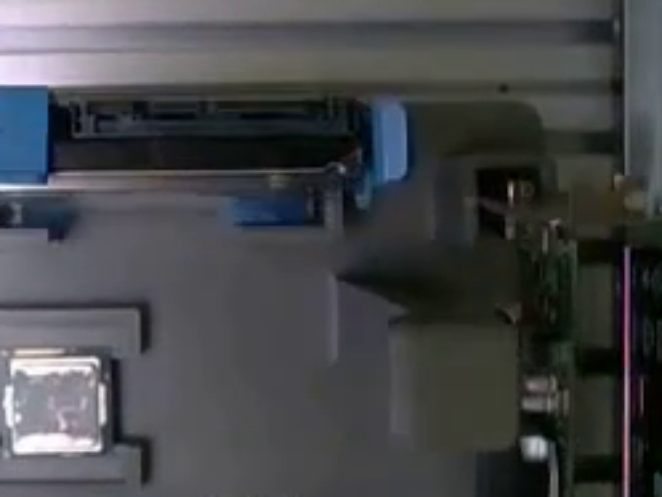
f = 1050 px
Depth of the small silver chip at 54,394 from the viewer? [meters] The camera is 0.355 meters from the small silver chip at 54,394.
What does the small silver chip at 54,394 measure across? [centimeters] Around 3.6 centimeters, I'd say.
